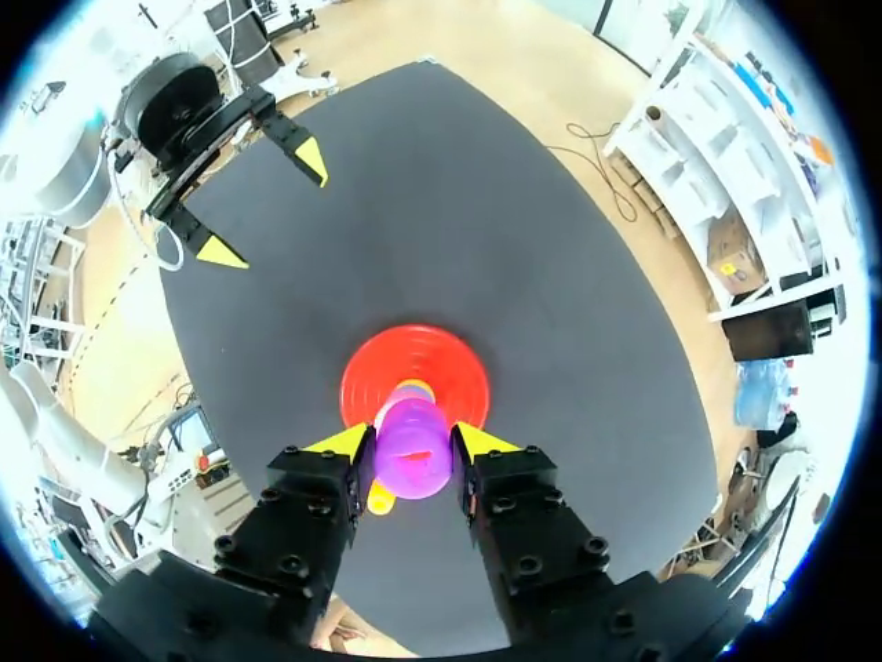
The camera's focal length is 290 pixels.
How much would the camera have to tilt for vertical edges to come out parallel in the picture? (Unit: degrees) 84
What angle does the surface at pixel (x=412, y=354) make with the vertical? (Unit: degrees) 86
